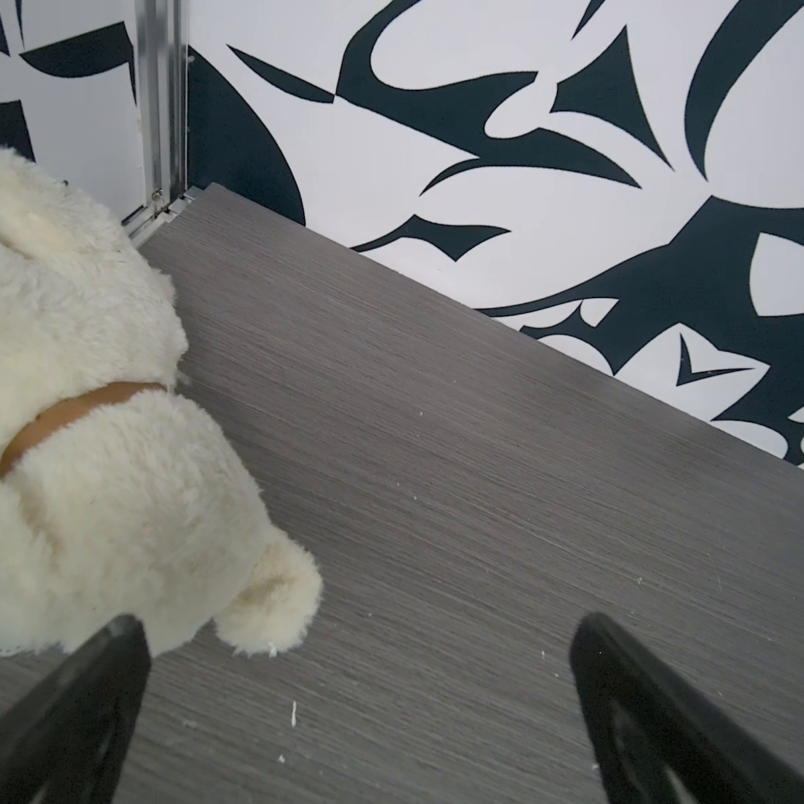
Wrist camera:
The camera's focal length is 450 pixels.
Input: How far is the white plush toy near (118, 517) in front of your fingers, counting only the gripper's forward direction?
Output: 6.8 cm
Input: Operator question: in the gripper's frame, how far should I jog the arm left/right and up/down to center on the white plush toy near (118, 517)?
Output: 8.6 cm left, 2.8 cm down
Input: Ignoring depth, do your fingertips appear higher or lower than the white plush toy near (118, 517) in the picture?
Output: lower
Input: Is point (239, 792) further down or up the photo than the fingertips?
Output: down
